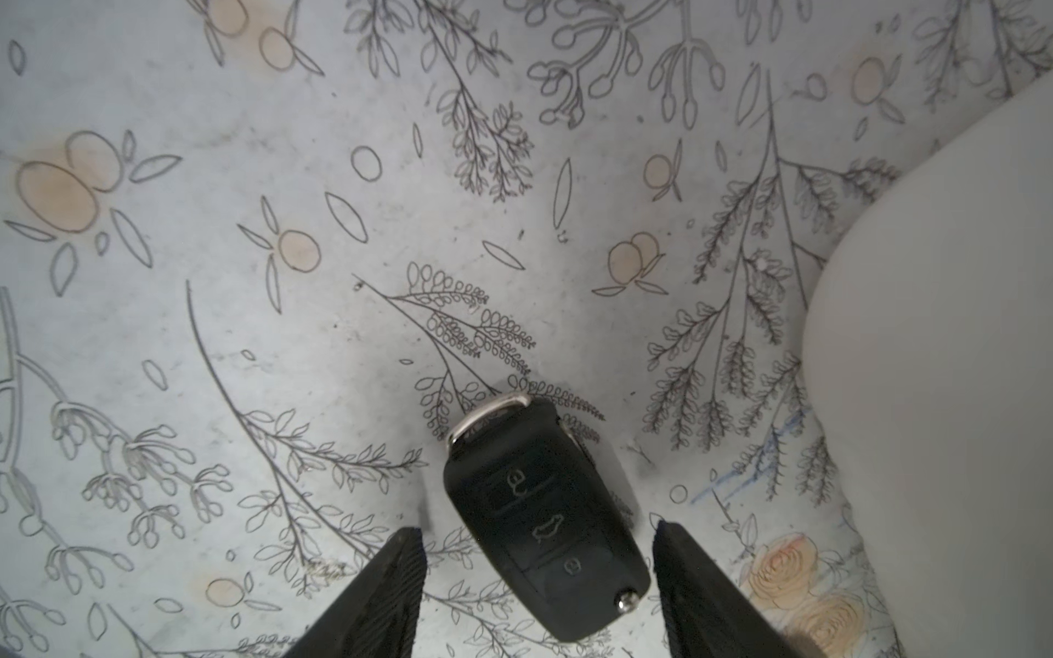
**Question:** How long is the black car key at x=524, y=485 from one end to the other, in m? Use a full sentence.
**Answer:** In the real world, the longest dimension of the black car key at x=524, y=485 is about 0.065 meters.

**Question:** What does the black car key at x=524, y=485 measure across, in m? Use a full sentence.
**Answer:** The estimated width of the black car key at x=524, y=485 is 0.032 meters.

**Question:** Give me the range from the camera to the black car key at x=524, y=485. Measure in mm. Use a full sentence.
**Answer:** From the lens, the black car key at x=524, y=485 is about 84 millimeters away.

